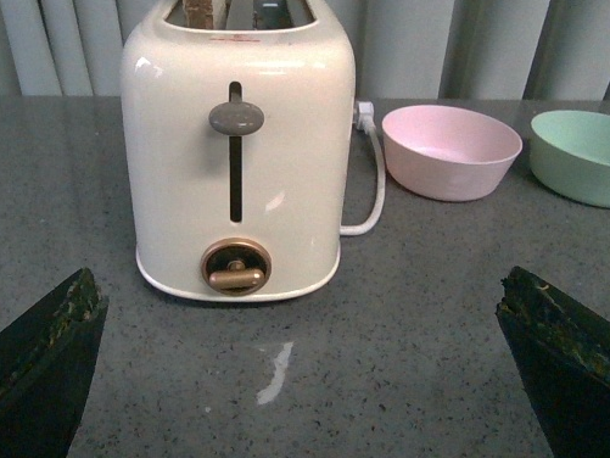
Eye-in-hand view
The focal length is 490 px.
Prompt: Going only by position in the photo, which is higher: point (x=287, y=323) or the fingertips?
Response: The fingertips

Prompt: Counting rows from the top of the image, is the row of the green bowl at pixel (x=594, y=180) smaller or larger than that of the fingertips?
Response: Smaller

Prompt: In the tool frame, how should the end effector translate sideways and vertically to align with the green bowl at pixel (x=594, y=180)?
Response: 27.0 centimeters right, 13.4 centimeters down

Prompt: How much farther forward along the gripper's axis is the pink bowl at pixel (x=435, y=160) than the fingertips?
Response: About 25.6 centimeters

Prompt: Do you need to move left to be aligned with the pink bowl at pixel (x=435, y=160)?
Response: No

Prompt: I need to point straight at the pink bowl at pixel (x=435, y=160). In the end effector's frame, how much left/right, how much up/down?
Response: 13.6 centimeters right, 11.5 centimeters down

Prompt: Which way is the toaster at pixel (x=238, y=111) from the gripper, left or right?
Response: Left

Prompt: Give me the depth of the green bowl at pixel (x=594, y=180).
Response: About 39.0 centimeters

